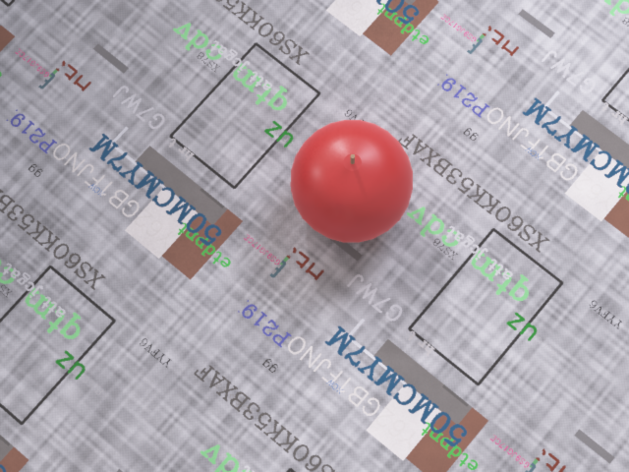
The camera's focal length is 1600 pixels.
### How far does the spot at pixel (514, 175) lie from the point of view of this shot?
~0.973 m

### Depth estimate for the spot at pixel (336, 188), please.
~0.905 m

### Kindly provide the distance between the spot at pixel (514, 175) and the spot at pixel (336, 188).
~0.129 m

### Determine the distance from the spot at pixel (497, 44) to the spot at pixel (437, 413).
~0.237 m

### Depth to the spot at pixel (437, 413), please.
~0.930 m

